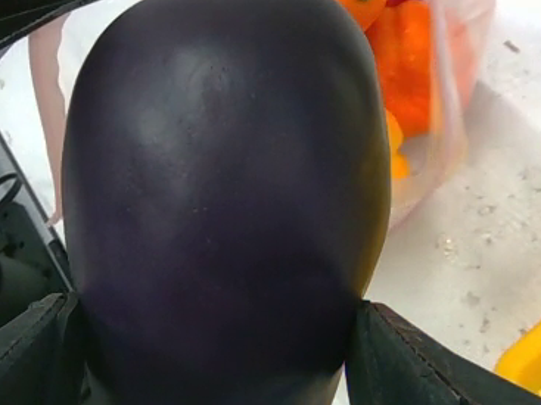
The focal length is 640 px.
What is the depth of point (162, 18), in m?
0.125
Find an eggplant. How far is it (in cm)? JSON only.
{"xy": [226, 171], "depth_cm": 11.6}
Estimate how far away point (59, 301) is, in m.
0.135
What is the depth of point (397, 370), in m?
0.105
